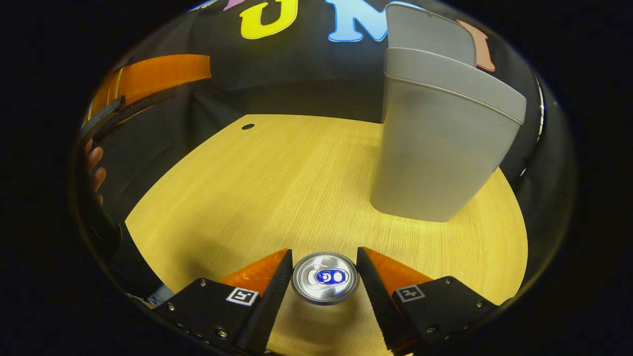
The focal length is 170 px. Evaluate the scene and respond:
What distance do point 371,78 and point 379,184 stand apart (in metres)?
0.451

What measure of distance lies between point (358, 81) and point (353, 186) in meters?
0.428

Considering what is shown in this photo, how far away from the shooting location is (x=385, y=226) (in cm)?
23.1

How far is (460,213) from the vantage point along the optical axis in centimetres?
22.2

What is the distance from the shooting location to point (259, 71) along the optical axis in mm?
524

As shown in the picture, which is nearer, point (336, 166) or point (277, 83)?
point (336, 166)

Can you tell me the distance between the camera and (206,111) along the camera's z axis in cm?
64.7

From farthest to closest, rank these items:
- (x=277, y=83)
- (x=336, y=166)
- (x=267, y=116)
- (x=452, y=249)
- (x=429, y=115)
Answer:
(x=267, y=116) → (x=277, y=83) → (x=336, y=166) → (x=452, y=249) → (x=429, y=115)

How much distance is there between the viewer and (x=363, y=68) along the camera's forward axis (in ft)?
1.374

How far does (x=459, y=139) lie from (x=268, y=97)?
696 mm

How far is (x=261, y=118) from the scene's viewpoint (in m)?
0.631

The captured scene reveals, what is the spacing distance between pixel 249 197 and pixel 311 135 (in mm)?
271

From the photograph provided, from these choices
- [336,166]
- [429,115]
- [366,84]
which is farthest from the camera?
[366,84]

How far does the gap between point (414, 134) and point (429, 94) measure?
0.053 meters

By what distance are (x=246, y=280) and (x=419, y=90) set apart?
0.224m

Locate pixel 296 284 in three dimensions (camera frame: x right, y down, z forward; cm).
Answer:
(-1.7, 9.6, 10.6)

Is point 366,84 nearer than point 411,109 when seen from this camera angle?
No

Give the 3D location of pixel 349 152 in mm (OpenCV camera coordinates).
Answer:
(79, -71, 391)

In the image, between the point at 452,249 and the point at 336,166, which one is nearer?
the point at 452,249

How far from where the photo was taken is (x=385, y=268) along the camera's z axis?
96 mm

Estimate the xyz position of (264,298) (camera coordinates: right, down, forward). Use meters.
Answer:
(-0.030, 0.075, 0.065)

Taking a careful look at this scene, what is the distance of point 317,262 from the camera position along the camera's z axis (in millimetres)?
121

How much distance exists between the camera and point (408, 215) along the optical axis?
0.763ft
